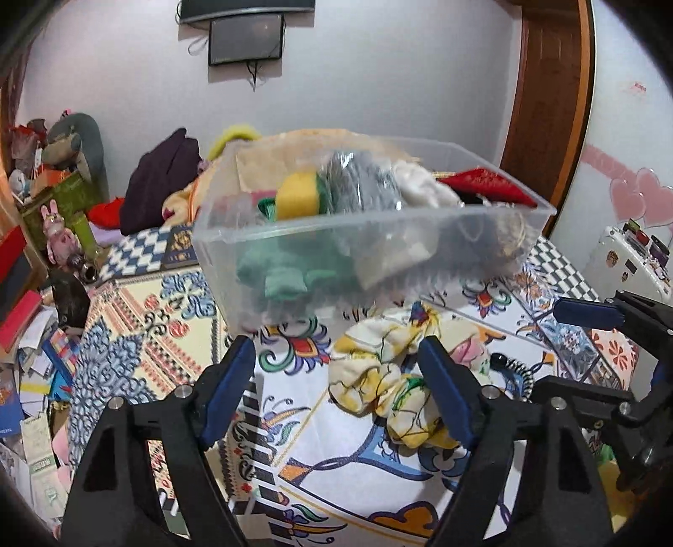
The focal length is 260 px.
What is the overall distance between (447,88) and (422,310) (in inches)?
78.81

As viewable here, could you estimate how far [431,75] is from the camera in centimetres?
131.7

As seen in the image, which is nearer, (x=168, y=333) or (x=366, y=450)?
(x=366, y=450)

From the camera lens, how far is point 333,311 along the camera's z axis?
16.5 cm

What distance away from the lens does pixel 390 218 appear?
0.118 meters

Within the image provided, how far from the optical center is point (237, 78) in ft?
3.471

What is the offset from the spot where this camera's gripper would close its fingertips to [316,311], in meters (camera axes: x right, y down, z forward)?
(-0.013, -0.010, 0.029)

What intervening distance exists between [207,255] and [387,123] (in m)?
1.759

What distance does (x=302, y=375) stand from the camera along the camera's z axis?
135 mm

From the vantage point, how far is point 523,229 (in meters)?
0.159

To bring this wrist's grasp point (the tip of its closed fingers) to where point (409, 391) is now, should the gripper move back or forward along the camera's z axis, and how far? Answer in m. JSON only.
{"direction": "back", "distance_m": 0.022}

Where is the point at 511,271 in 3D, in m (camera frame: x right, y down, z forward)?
(0.161, 0.000, 0.201)

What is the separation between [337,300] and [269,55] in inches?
57.61

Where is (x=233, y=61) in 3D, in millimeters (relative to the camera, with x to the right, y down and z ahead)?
(-548, -1108, 943)

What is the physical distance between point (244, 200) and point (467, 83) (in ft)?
6.870

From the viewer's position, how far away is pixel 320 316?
0.544ft

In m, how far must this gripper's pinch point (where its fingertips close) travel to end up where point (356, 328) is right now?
0.015

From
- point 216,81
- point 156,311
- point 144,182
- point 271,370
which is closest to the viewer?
point 271,370

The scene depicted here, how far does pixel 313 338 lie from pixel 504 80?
2565 millimetres

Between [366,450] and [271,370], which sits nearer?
[366,450]

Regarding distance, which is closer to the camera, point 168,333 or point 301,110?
point 168,333

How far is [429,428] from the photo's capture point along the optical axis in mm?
95

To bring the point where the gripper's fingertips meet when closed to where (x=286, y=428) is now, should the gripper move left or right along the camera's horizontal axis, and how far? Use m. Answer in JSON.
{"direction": "left", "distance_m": 0.025}

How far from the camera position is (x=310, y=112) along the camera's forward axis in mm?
1334

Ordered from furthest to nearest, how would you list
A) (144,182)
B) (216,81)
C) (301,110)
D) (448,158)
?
(301,110) → (216,81) → (144,182) → (448,158)

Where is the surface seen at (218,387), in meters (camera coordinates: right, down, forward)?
(-0.040, 0.039, 0.074)

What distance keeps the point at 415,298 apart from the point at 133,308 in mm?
220
